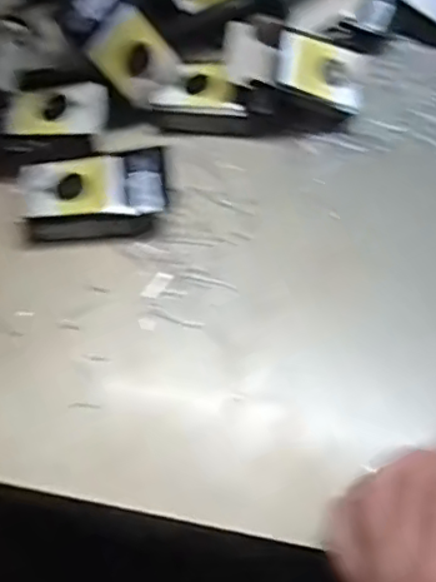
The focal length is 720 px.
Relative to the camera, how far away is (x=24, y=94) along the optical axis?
504mm

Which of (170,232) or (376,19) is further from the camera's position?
(376,19)

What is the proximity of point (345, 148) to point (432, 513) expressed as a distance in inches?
11.75

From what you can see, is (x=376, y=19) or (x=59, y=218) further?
(x=376, y=19)

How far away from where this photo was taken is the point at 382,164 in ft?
1.698

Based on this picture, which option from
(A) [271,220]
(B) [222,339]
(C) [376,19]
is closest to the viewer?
(B) [222,339]

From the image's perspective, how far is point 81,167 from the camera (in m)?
0.491

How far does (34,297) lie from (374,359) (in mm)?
216

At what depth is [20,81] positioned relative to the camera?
20.36 inches

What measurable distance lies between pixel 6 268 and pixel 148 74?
177 mm

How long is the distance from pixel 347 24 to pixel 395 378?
0.998ft

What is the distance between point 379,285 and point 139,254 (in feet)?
0.519

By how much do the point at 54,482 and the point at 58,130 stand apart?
0.238 meters

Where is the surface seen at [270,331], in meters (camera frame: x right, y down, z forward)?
(0.033, 0.025, 0.453)

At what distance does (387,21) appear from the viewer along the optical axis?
22.94 inches

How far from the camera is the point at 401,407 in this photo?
0.421 metres

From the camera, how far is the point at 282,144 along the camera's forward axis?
53.0 centimetres

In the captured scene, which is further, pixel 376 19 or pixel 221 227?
pixel 376 19

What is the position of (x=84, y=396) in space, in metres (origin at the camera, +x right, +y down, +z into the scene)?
(-0.078, 0.062, 0.426)

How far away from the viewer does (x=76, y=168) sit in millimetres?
491

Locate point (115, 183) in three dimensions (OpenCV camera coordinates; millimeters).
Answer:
(-68, -72, 484)

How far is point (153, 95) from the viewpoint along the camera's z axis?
52.8 centimetres

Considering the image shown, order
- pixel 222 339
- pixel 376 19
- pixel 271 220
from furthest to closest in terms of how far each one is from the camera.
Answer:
pixel 376 19 → pixel 271 220 → pixel 222 339
